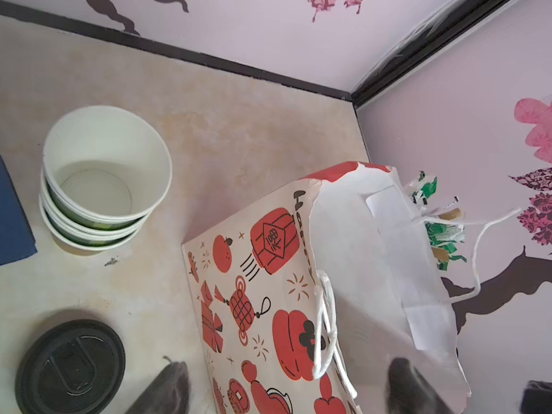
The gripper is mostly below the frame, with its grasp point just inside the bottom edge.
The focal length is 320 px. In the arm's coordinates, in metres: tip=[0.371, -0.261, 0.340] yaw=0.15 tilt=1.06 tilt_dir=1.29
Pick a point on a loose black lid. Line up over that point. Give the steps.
Loose black lid: pixel (70, 373)
Going straight down, the gripper lands at: (97, 371)
Offset right in the image ≈ -0.022 m
Offset up in the image ≈ -0.002 m
Image right, in the arm's axes = (cos(yaw), sin(yaw)) = (cos(0.15), sin(0.15)) = (0.989, 0.149)
Image up, in the arm's axes = (-sin(yaw), cos(yaw)) = (-0.149, 0.989)
Move = offset right × image right + offset up × image up = -0.022 × (0.989, 0.149) + (-0.002) × (-0.149, 0.989) = (-0.021, -0.005) m
Target = tip + move = (0.371, -0.261) + (-0.021, -0.005) = (0.350, -0.266) m
Distance to move = √((-0.021)² + (-0.005)²) = 0.022 m
Already lined up (within 0.02 m)? 0.022 ≥ 0.02, so no
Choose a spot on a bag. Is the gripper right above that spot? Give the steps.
Bag: pixel (268, 322)
Going straight down, the gripper lands at: (97, 371)
Offset right in the image ≈ 0.110 m
Offset up in the image ≈ 0.037 m
Image right, in the arm's axes = (cos(yaw), sin(yaw)) = (cos(0.15), sin(0.15)) = (0.989, 0.149)
Image up, in the arm's axes = (-sin(yaw), cos(yaw)) = (-0.149, 0.989)
Move = offset right × image right + offset up × image up = 0.110 × (0.989, 0.149) + 0.037 × (-0.149, 0.989) = (0.103, 0.053) m
Target = tip + move = (0.371, -0.261) + (0.103, 0.053) = (0.474, -0.208) m
Distance to move = √(0.103² + 0.053²) = 0.116 m
Lined up (within 0.02 m)? 0.116 ≥ 0.02, so no
